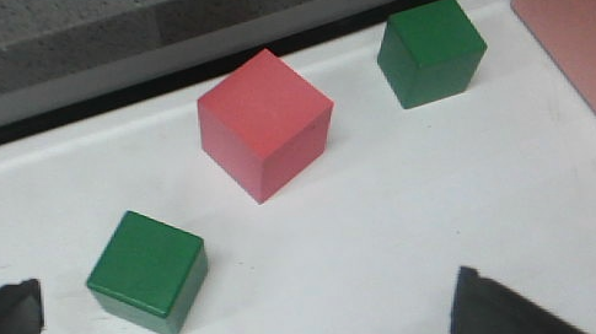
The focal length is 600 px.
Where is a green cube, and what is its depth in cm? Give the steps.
Pixel: (431, 53)
Opposite edges: (380, 67), (479, 37)
Span in the image = √((479 - 380)² + (67 - 37)²) = 103 px
Real span ≈ 6.9 cm
Depth = focal length · real span / span in the image = 600 · 6.9 / 103 = 40.2 cm
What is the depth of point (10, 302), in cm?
9.2
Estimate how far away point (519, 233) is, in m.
0.384
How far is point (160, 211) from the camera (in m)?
0.394
